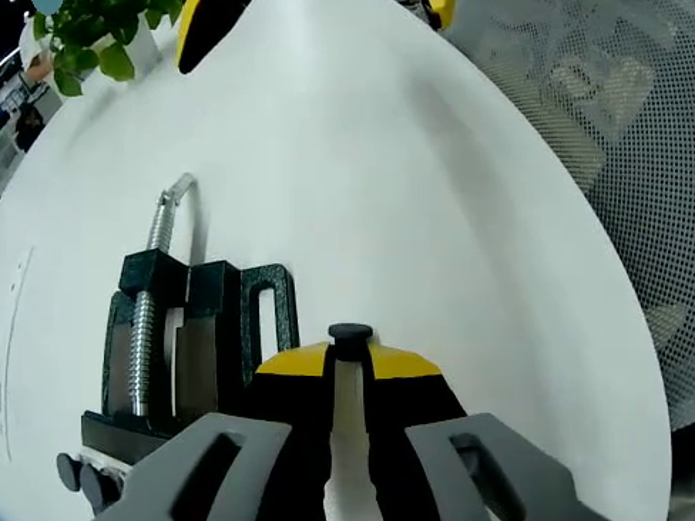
depth reading for the small black rubber stopper at (349, 339) = 12 cm
depth reading for point (321, 87) = 24 cm
depth reading for point (210, 165) = 21 cm
